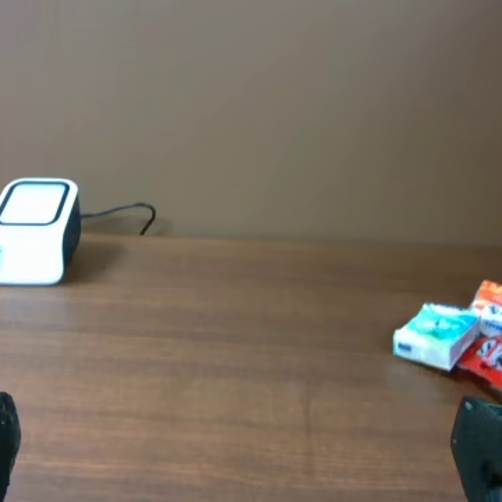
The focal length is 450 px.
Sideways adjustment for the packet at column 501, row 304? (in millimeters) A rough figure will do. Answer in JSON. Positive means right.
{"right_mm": 266}

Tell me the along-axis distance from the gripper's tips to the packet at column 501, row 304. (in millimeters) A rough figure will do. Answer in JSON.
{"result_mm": 320}

